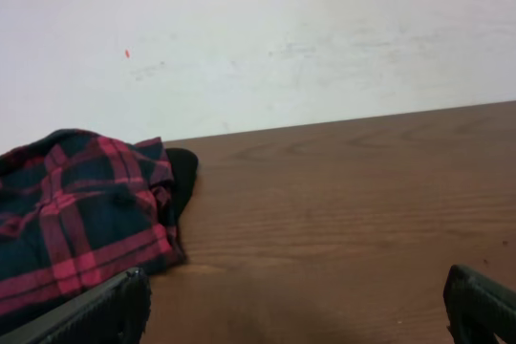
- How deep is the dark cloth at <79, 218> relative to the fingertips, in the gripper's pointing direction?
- 6 inches ahead.
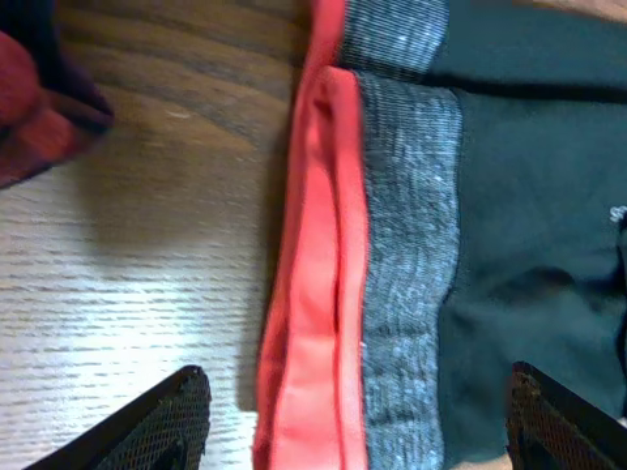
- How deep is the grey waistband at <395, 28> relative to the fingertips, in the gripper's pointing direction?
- 4 inches ahead.
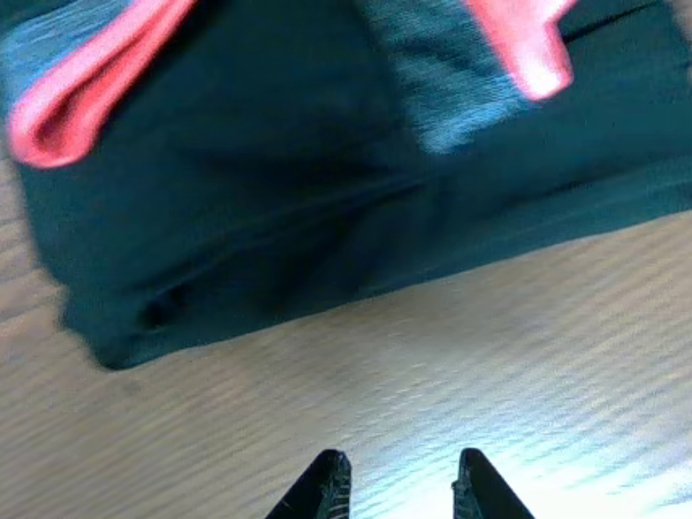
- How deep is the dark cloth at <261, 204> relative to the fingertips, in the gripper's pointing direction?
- 4 inches ahead.
